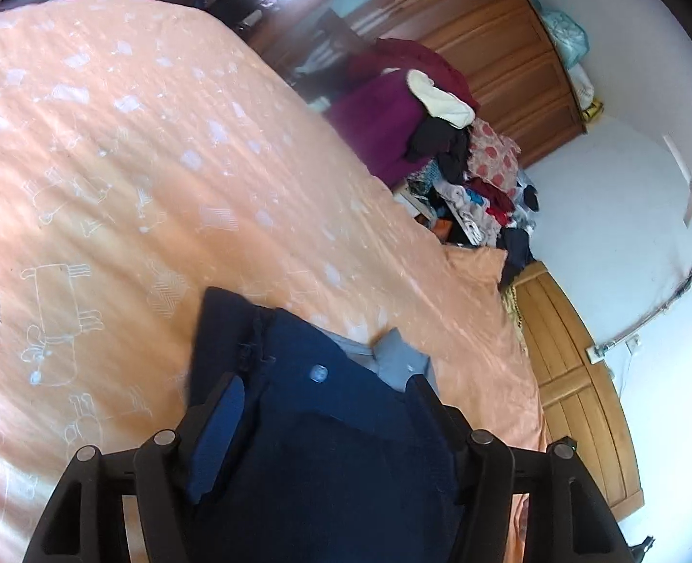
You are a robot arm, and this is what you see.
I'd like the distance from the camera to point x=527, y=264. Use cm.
approximately 161.4 centimetres
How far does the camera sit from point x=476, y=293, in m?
approximately 1.193 metres
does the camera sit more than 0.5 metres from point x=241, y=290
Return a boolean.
false
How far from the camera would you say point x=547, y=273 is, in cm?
approximately 150.7 centimetres
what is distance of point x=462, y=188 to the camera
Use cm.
approximately 153.4 centimetres
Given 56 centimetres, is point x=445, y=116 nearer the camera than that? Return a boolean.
false
